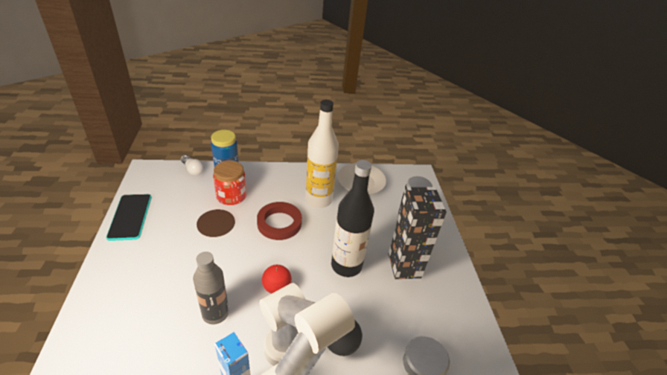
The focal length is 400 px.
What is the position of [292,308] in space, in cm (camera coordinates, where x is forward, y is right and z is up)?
(61.3, -6.3, -18.3)

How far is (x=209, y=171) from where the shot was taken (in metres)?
1.173

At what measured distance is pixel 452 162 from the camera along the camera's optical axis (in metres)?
2.543

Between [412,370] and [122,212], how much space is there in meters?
0.776

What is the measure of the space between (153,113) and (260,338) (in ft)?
7.478

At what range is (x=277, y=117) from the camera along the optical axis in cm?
275.9

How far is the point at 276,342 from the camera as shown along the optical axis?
734 mm

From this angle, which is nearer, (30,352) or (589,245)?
(30,352)

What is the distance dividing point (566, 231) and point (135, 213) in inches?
82.37

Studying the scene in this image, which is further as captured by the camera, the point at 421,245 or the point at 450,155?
the point at 450,155

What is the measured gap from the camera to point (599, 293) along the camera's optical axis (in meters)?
1.866

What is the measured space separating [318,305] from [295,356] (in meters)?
0.076

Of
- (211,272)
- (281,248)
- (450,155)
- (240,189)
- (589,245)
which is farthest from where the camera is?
(450,155)

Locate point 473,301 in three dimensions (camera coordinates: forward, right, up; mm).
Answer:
(913, 317, -258)

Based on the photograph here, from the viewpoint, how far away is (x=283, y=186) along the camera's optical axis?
1152 mm

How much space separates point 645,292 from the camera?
1.893 m

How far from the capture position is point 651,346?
1.683m
